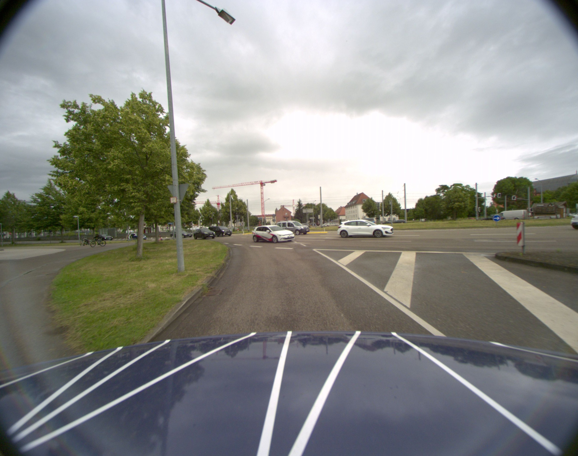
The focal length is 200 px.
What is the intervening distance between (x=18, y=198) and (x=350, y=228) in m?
81.4

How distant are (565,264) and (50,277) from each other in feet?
56.0

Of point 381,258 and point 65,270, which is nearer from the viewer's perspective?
point 381,258

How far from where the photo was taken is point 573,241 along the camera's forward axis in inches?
384

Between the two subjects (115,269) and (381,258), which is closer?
(381,258)

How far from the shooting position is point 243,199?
238ft

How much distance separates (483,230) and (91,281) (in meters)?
26.1

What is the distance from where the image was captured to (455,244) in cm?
1091

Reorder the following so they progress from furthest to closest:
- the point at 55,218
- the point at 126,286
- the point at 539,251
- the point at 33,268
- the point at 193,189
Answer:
the point at 55,218 > the point at 193,189 > the point at 33,268 > the point at 539,251 > the point at 126,286

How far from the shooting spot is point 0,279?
810 cm

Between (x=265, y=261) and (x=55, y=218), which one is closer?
(x=265, y=261)

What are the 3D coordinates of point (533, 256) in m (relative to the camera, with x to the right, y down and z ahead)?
(7.87, 0.84, 6.57)

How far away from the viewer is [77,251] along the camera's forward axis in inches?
778

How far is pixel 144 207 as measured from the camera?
417 inches

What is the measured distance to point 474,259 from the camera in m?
7.35

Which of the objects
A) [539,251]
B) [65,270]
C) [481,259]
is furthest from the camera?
[65,270]

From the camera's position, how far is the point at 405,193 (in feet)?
139

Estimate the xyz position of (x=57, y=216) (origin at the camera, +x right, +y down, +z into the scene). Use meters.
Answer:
(-47.56, -2.71, 41.57)

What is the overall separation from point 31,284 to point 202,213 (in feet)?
226

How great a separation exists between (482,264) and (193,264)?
35.6 ft

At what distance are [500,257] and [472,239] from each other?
7.23 meters

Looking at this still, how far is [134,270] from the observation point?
8571mm

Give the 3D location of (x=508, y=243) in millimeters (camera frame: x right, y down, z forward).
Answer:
(11050, 671, 10275)
